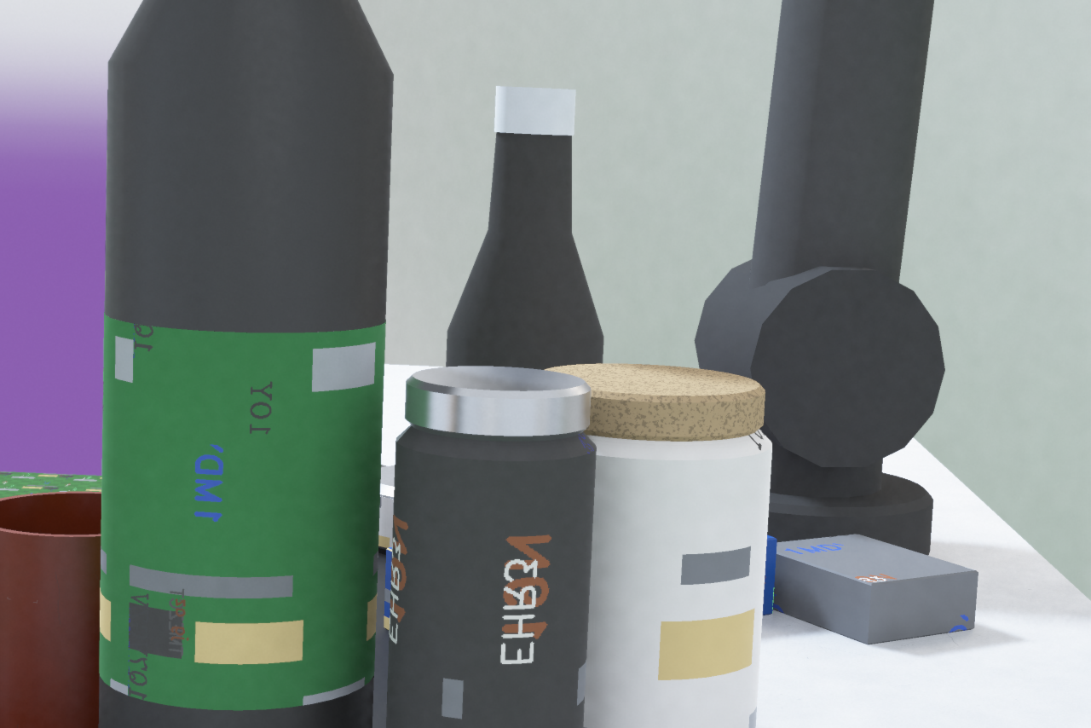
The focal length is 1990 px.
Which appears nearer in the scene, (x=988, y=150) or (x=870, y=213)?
(x=870, y=213)

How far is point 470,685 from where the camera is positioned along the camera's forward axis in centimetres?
58.8

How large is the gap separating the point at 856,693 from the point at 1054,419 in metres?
3.46

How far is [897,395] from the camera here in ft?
3.23

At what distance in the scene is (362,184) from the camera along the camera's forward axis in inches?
23.63

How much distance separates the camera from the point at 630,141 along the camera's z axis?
510.0 cm

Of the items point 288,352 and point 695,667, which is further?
point 695,667

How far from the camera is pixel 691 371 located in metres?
0.70

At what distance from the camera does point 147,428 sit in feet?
1.96

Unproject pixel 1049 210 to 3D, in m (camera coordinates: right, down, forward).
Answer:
(1.040, -0.316, 4.099)

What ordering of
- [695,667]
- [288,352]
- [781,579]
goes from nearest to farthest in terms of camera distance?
[288,352] → [695,667] → [781,579]

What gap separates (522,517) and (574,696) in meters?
0.06

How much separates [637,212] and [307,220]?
4530 millimetres

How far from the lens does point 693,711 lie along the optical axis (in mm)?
647

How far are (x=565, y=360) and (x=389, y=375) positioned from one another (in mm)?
895

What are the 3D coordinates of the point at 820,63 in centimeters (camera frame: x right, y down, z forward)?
(13.6, -14.8, 98.1)

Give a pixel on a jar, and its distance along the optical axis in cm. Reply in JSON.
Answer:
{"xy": [675, 546], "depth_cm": 63.7}

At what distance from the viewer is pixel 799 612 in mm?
898
